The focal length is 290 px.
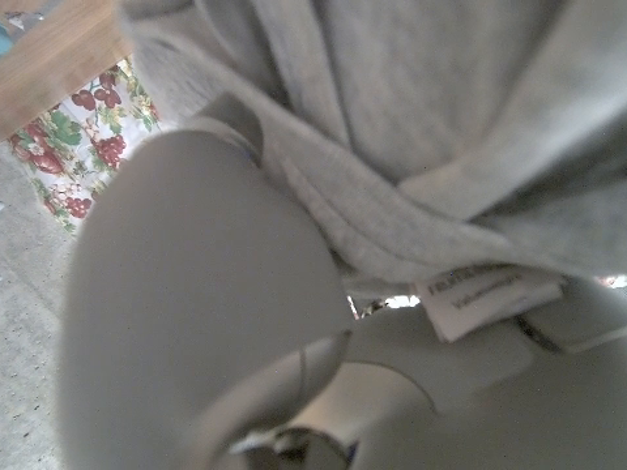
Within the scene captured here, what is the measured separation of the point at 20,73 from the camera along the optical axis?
1.593ft

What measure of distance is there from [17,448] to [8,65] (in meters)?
0.636

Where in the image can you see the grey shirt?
(472, 119)

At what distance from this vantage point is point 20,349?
0.661 meters

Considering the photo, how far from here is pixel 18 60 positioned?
45.8cm

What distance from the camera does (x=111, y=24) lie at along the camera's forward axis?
482mm

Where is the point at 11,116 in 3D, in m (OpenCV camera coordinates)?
(-0.572, -0.206, 0.628)

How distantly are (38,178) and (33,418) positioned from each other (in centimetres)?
49.2

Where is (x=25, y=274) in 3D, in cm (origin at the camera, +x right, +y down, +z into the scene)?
(-63.7, 8.4, 71.4)

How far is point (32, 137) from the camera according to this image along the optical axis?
0.743 m

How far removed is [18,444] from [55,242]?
399 millimetres

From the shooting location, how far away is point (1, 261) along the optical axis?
0.697 meters

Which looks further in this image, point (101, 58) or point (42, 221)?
point (42, 221)

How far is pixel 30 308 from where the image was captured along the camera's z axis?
0.698 metres

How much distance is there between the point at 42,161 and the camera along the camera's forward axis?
0.756 metres

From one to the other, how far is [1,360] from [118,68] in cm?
58.5
